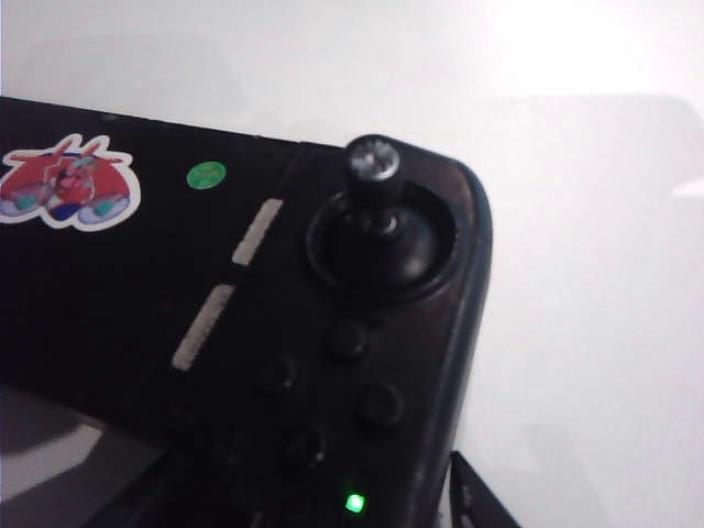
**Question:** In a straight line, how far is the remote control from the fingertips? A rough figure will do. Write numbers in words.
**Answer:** Three centimetres

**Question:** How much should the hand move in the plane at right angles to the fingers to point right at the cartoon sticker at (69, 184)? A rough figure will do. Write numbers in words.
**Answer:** Left by six centimetres, then up by three centimetres

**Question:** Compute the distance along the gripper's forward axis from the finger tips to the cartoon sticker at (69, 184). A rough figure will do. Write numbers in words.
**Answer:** Five centimetres

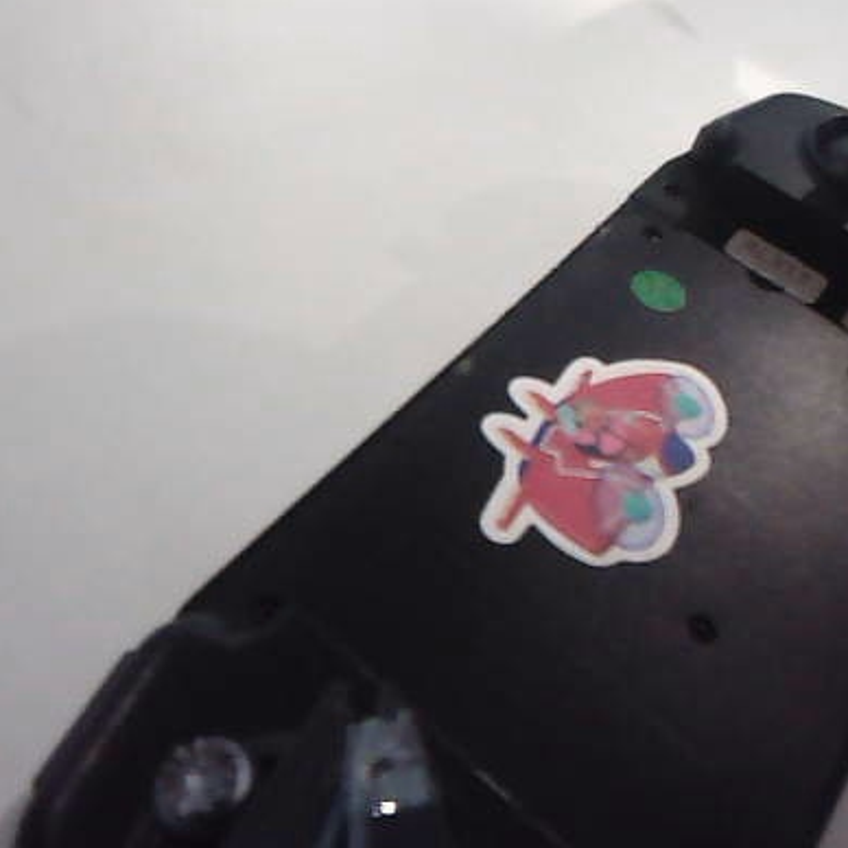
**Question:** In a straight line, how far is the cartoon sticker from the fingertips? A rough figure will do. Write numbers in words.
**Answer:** Seven centimetres

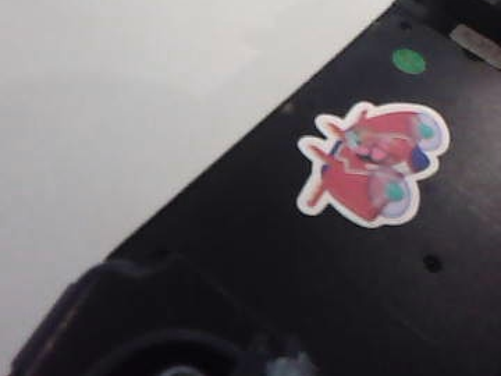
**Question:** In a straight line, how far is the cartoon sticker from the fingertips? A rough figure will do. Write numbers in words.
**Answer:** Eight centimetres

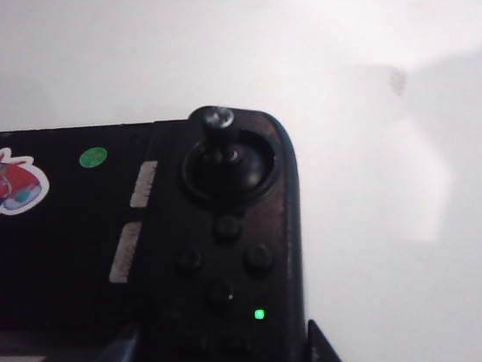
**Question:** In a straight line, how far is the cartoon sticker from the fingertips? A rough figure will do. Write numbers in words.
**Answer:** Ten centimetres

